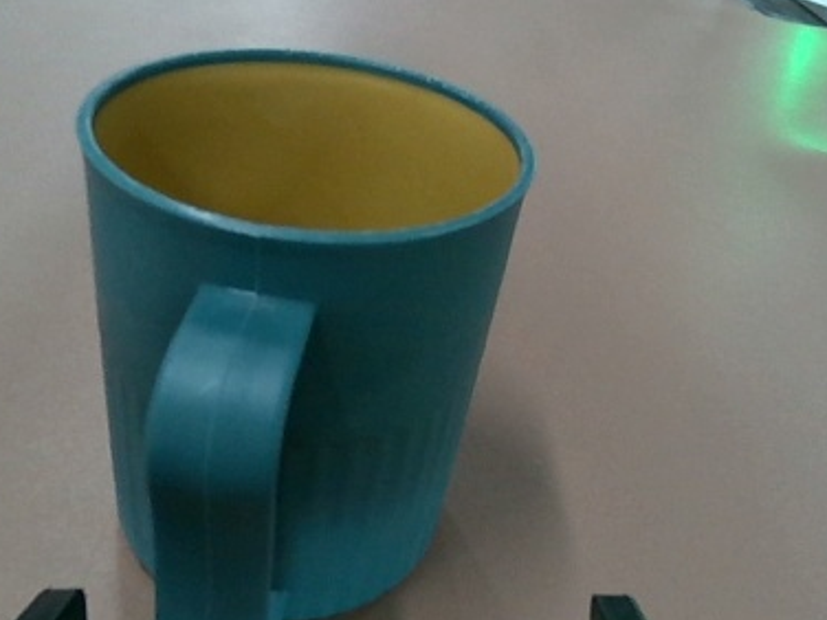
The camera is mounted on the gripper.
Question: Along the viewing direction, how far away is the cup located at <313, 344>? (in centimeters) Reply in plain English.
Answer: The distance between the lens and the cup located at <313, 344> is 13.0 centimeters.

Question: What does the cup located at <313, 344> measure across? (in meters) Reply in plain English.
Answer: The true width of the cup located at <313, 344> is 0.070 meters.

